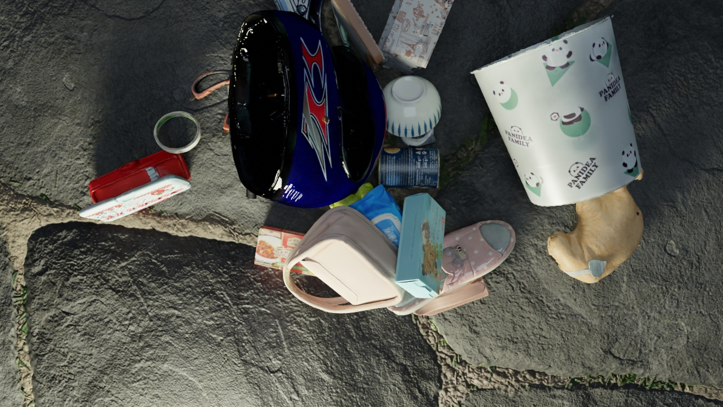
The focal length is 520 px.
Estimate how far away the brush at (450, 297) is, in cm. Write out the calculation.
Edges: (415, 314), (485, 284)
True size parallel to the image plane ~ 14.4 cm
Apparent size = sqrt((485 - 415)**2 + (314 - 284)**2) = 76 px
Distance from the camera = focal length * true size / apparent size = 520 * 14.4 / 76 = 98.5 cm
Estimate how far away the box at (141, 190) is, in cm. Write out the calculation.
Edges: (79, 213), (188, 168)
True size parallel to the image plane ~ 22.5 cm
Apparent size = sqrt((188 - 79)**2 + (213 - 168)**2) = 118 px
Distance from the camera = focal length * true size / apparent size = 520 * 22.5 / 118 = 99.2 cm
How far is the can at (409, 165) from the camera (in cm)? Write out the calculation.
Edges: (378, 166), (439, 168)
True size parallel to the image plane ~ 11.2 cm
Apparent size = sqrt((439 - 378)**2 + (168 - 166)**2) = 61 px
Distance from the camera = focal length * true size / apparent size = 520 * 11.2 / 61 = 95.5 cm
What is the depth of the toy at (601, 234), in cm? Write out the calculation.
Edges: (557, 264), (638, 207)
True size parallel to the image plane ~ 18.1 cm
Apparent size = sqrt((638 - 557)**2 + (264 - 207)**2) = 99 px
Distance from the camera = focal length * true size / apparent size = 520 * 18.1 / 99 = 95.1 cm
